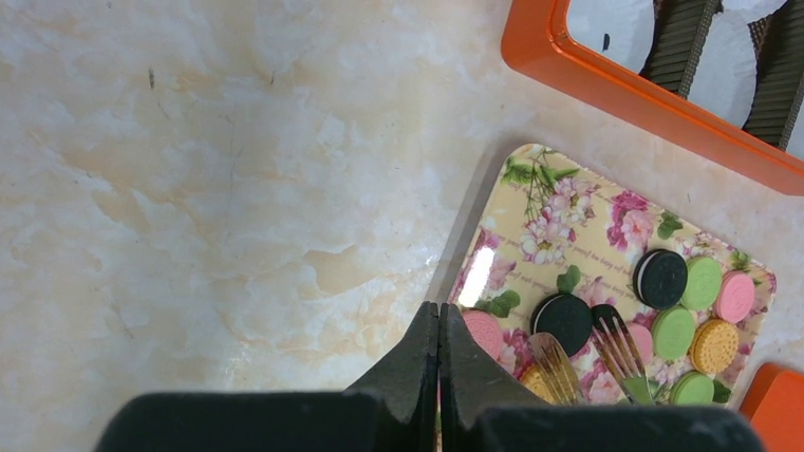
Reading this photo right to left, which comes first, the black cookie at (561, 316) or the orange cookie at (716, 340)?
the orange cookie
After a horizontal flip of the image, would the orange cookie at (716, 340) sit on the left side of the black cookie at (561, 316)?
yes
Would a leftward sideways sweep of the gripper, in the camera's view, be the direction that could clip the green cookie at (676, 324)?
no
To place a caption next to the green cookie at (676, 324) inside the gap between the green cookie at (676, 324) and the gripper, should it sit to the right or left of the green cookie at (676, 324)?
left
